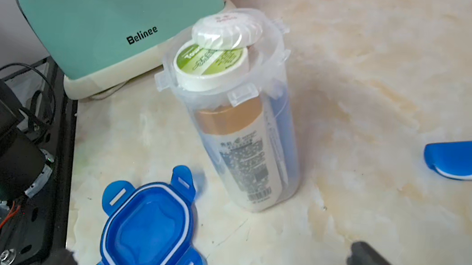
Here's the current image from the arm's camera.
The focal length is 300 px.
**i need the depth for the blue clip lid at (149, 254)
(A) 260 mm (B) 126 mm (C) 538 mm (D) 61 mm**
A

**what is distance of the jar lid at (224, 30) to the camera
(A) 305 mm (B) 183 mm**
B

**Length of the jar lid at (224, 30)?
(A) 44 mm (B) 77 mm**
A

**how far the jar lid at (224, 30) from the blue clip lid at (149, 254)
(A) 95 mm (B) 782 mm (C) 387 mm (D) 192 mm**
D

